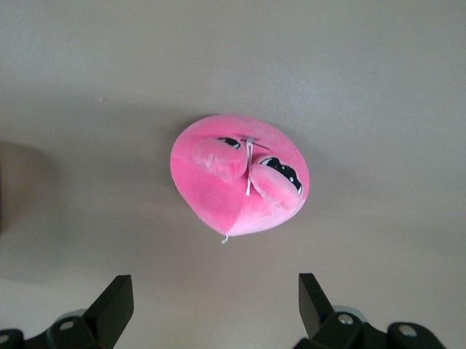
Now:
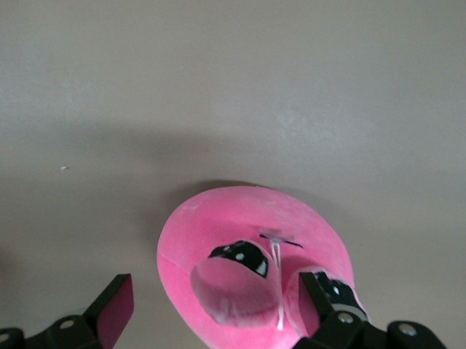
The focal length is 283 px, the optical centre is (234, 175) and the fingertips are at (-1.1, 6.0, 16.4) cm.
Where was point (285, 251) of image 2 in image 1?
[256, 149]
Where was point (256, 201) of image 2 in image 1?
[241, 121]
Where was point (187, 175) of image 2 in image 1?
[194, 109]
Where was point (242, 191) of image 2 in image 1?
[233, 116]
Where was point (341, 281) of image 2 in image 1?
[289, 166]
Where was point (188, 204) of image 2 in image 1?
[194, 124]
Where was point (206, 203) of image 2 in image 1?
[206, 122]
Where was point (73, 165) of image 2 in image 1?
[109, 97]
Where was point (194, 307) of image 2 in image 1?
[193, 183]
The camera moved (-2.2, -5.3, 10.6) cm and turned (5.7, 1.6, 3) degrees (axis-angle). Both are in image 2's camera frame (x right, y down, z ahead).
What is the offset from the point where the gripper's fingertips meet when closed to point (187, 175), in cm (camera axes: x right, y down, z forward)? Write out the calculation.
Same point in image 1: (194, 109)
Lens distortion: small
Corrected for the turn = (194, 109) rotated by (-5.7, -1.6, -3) degrees = (184, 140)
Parallax in y = 140 - 175 = -35 px
Pixels from centre = 140 - 175 = -35 px
Depth = (focal length * move down - pixels from centre * move ahead) / parallax = (283 * (-5.3) - (-35) * 10.6) / (-35) = (-1499.9 - (-371)) / (-35) = -1128.9 / (-35) = 32.3 cm
Right of the camera = (x - centre x) * depth / focal length = (187 - 234) * 32.3 / 283 = -5.4 cm
Down from the camera = (y - centre y) * depth / focal length = (175 - 175) * 32.3 / 283 = 0.0 cm
Offset = (right, down, depth) - fingertips = (-5.4, 0.0, 32.3) - (-1.1, 6.0, 16.4) = (-4.3, -6.0, 15.9) cm
Between the fingers? no
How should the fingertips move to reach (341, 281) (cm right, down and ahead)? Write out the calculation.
Same point in image 1: (289, 166)
Lens distortion: small
Corrected for the turn = (289, 166) rotated by (-5.7, -1.6, -3) degrees = (281, 191)
Parallax in y = 191 - 281 = -90 px
Pixels from centre = 191 - 175 = 16 px
Depth = (focal length * move down - pixels from centre * move ahead) / parallax = (283 * (-5.3) - 16 * 10.6) / (-90) = (-1499.9 - 169.6) / (-90) = -1669.5 / (-90) = 18.6 cm
Right of the camera = (x - centre x) * depth / focal length = (341 - 234) * 18.6 / 283 = 7.0 cm
Down from the camera = (y - centre y) * depth / focal length = (281 - 175) * 18.6 / 283 = 7.0 cm
Offset = (right, down, depth) - fingertips = (7.0, 7.0, 18.6) - (-1.1, 6.0, 16.4) = (8.1, 1.0, 2.2) cm
Between the fingers? no
